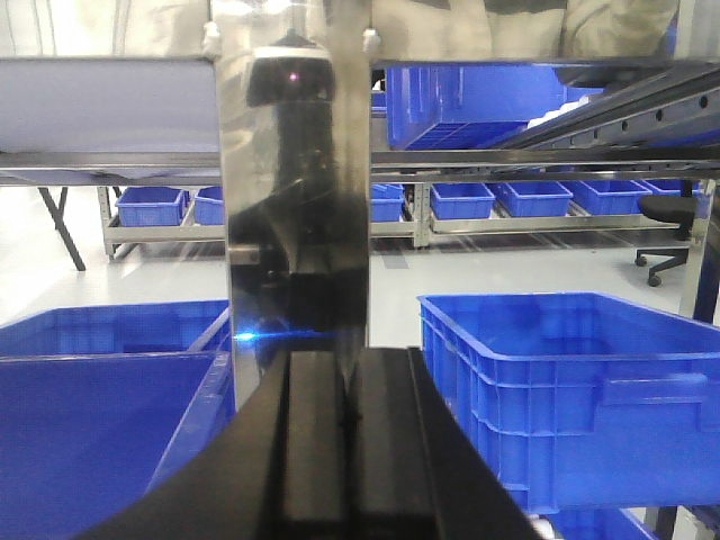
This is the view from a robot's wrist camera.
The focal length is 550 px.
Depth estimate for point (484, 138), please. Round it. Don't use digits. sixty-six centimetres
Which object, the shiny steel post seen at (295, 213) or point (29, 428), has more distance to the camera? point (29, 428)
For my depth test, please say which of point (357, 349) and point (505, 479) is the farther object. point (505, 479)
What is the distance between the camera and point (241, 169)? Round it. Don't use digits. twenty centimetres
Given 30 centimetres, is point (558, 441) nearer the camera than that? no
